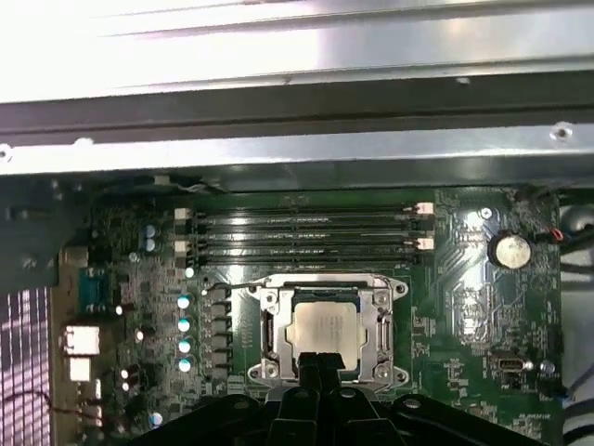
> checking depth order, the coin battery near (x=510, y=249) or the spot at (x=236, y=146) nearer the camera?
the spot at (x=236, y=146)
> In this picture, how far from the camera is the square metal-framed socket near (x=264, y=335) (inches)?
9.3 in
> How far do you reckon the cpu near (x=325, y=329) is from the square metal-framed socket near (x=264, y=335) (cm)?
3.9 cm
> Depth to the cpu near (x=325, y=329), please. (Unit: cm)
23.0 cm
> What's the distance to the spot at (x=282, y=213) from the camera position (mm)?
240 mm
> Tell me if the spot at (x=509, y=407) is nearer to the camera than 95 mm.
no
